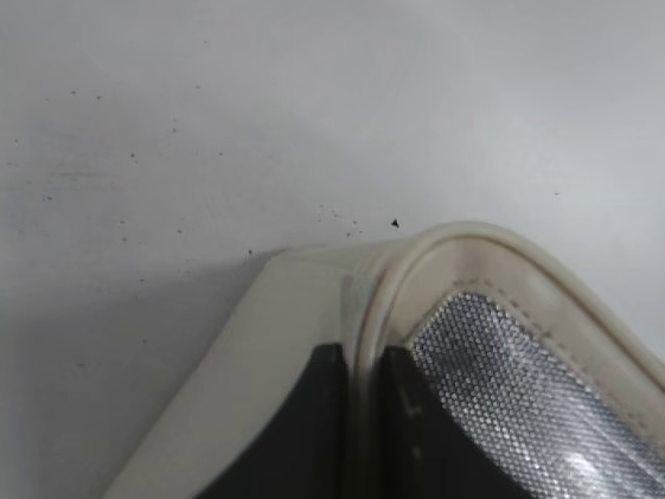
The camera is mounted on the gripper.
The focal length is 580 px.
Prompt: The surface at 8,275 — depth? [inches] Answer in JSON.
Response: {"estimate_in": 8.8}

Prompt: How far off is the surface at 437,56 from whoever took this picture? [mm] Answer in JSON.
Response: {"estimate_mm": 281}

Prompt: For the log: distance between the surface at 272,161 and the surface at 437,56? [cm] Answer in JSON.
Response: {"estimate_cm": 9.9}

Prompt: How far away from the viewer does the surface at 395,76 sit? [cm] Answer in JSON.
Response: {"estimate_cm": 27.4}

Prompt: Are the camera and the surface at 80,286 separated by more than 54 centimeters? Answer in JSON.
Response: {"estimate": false}

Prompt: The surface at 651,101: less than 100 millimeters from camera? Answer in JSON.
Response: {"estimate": false}

